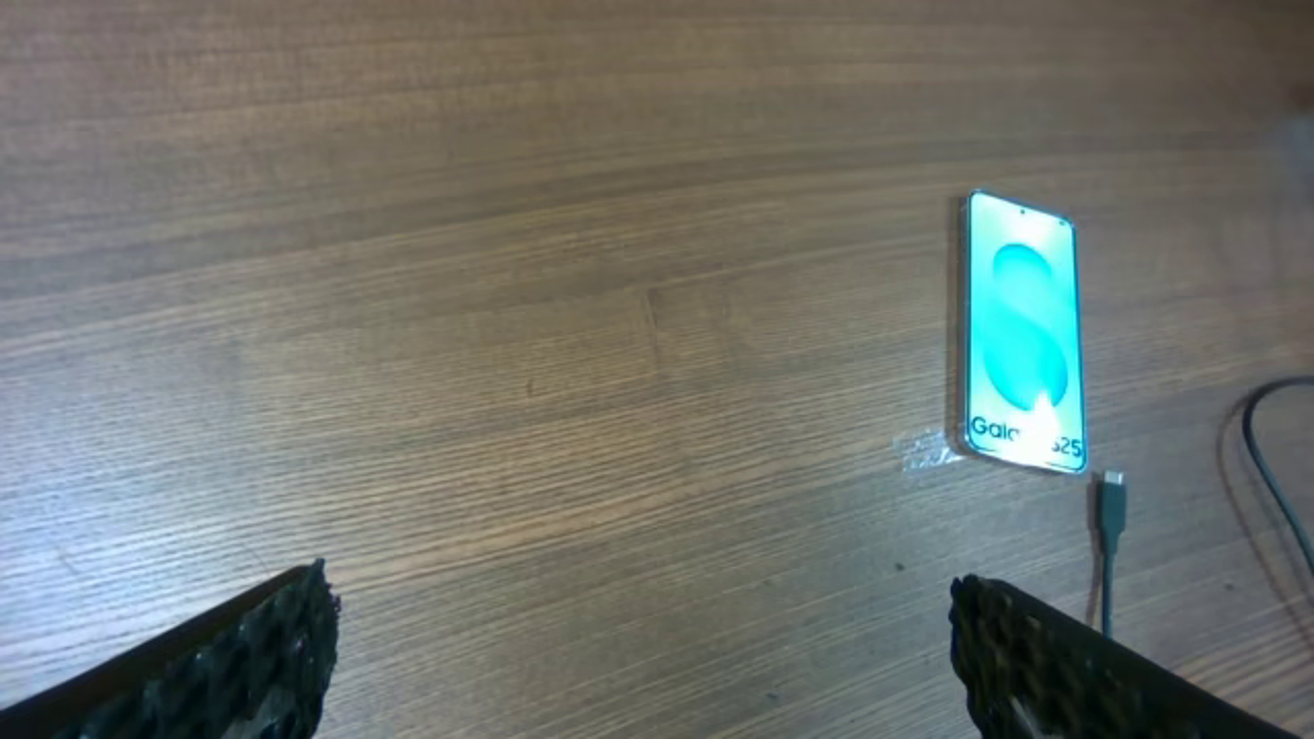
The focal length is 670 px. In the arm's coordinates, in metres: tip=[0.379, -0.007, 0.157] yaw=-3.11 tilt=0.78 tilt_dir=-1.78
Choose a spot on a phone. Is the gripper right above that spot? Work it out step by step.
Phone: at (1023, 333)
Spot straight below the gripper: (549, 586)
Error right in the image ≈ 0.235 m
Error up in the image ≈ 0.125 m
Image right, in the arm's axes = (cos(yaw), sin(yaw)) = (cos(-3.11), sin(-3.11)) = (-1.000, -0.032)
Image up, in the arm's axes = (-sin(yaw), cos(yaw)) = (0.032, -1.000)
Move = error right × image right + error up × image up = 0.235 × (-1.000, -0.032) + 0.125 × (0.032, -1.000) = (-0.231, -0.133) m
Target = tip + move = (0.379, -0.007) + (-0.231, -0.133) = (0.148, -0.140) m
Length of the move = √((-0.231)² + (-0.133)²) = 0.267 m
Lined up (within 0.02 m)? 0.267 ≥ 0.02, so no
